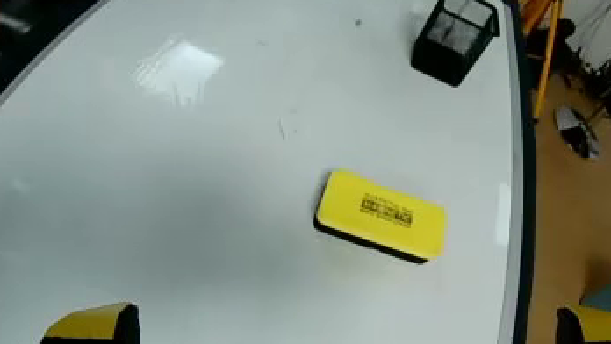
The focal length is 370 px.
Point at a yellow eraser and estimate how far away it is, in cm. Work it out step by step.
Location: (364, 213)
Edge pixels: (322, 197), (442, 237)
Size in pixels = sqrt((442 - 322)**2 + (237 - 197)**2) = 126 px
True size ~ 10.8 cm
Depth = focal length * true size / size in pixels = 370 * 10.8 / 126 = 31.7 cm
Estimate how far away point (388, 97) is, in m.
0.421
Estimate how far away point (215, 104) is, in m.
0.349
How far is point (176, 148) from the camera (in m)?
0.312
